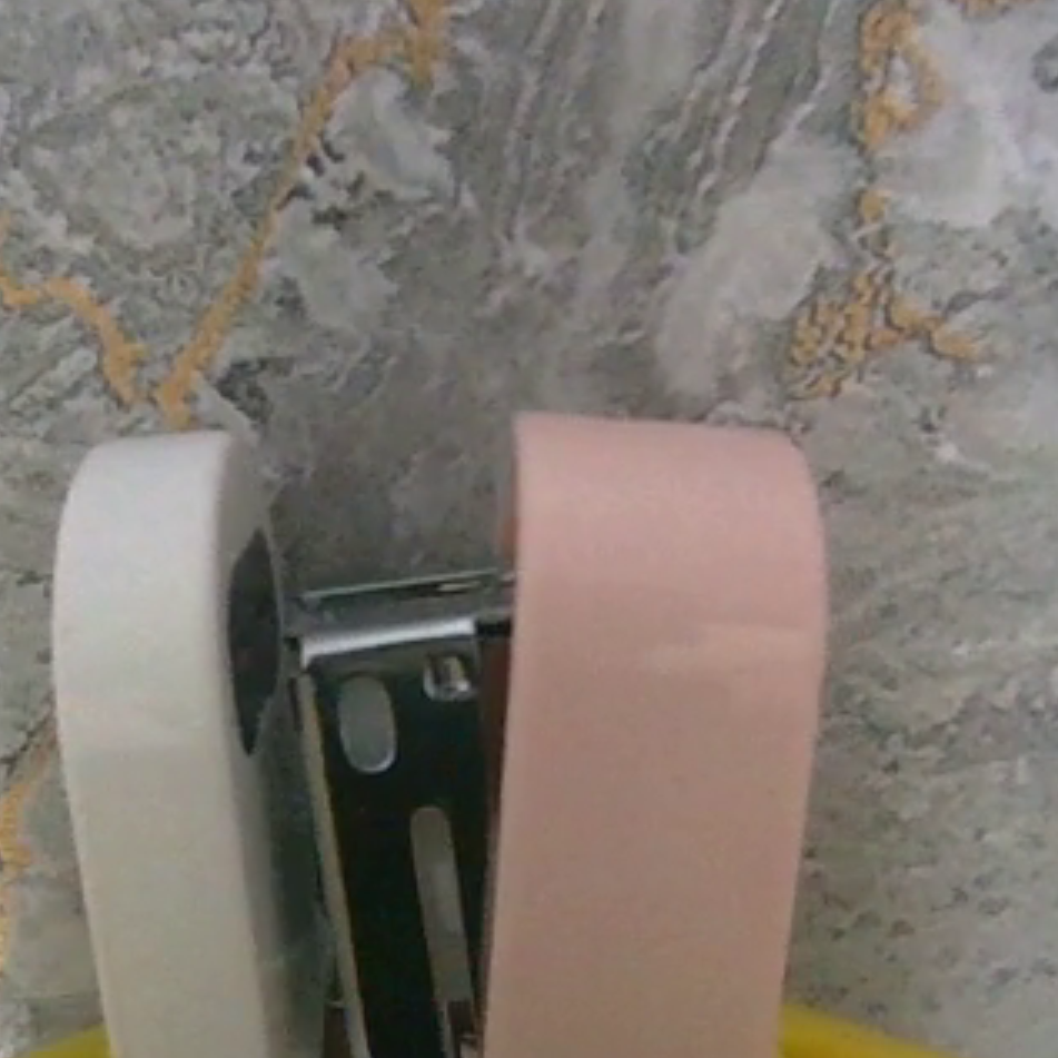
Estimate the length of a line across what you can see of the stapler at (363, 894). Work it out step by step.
Real span ≈ 3.5 cm
Opposite edges: (88, 894), (789, 894)
Span in pixels = 789 - 88 = 701 px
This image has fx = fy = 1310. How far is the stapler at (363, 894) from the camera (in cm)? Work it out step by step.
Depth = focal length * real span / span in pixels = 1310 * 3.5 / 701 = 6.5 cm
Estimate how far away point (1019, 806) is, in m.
0.090
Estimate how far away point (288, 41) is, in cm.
7.9
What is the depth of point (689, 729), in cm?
6.4
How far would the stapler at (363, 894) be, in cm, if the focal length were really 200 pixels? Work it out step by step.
Depth = focal length * real span / span in pixels = 200 * 3.5 / 701 = 1.0 cm
